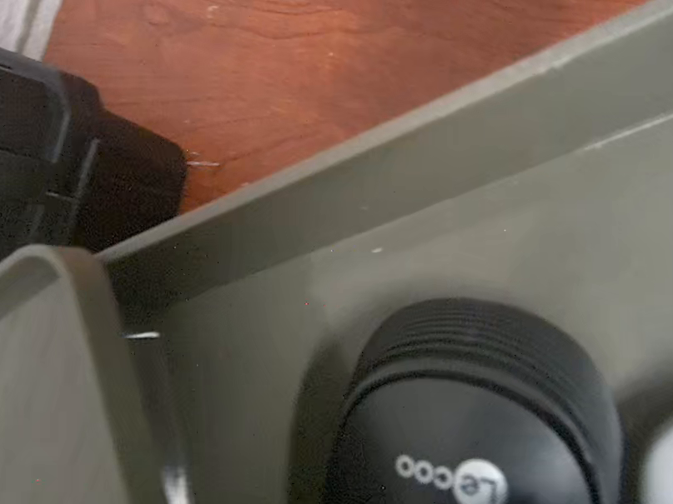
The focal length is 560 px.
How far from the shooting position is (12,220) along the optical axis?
25.3cm

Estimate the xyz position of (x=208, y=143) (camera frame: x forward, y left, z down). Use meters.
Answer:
(0.372, 0.088, -0.069)

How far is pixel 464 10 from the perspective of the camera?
0.996 feet

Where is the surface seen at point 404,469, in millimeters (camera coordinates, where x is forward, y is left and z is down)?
(118, -13, 41)

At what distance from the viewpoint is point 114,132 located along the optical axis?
29.7 centimetres

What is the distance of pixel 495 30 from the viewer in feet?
0.972

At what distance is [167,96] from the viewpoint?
15.33 inches

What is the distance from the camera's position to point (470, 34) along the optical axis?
0.301 metres

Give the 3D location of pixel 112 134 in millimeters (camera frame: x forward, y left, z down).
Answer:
(294, 124, -60)

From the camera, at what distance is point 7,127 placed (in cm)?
24.1

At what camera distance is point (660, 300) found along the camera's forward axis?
130mm

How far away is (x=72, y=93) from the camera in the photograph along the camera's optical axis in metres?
0.266
